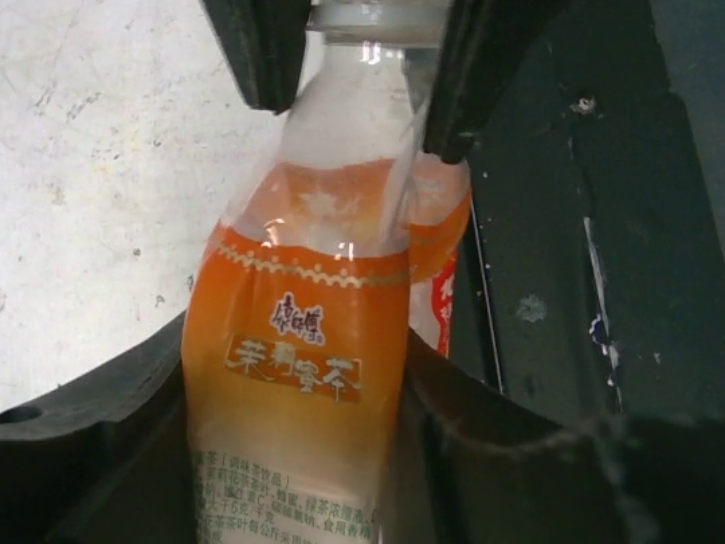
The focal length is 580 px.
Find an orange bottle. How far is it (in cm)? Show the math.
Location: (296, 325)
Endpoints: (217, 224), (408, 253)
Apparent size = √((408 − 217)² + (253 − 224)²) = 193 px
Real size ≈ 3.4 cm
Distance = focal length × real size / apparent size = 580 × 3.4 / 193 = 10.2 cm
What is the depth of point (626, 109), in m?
0.35
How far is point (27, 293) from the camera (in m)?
0.40
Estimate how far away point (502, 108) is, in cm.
36.9
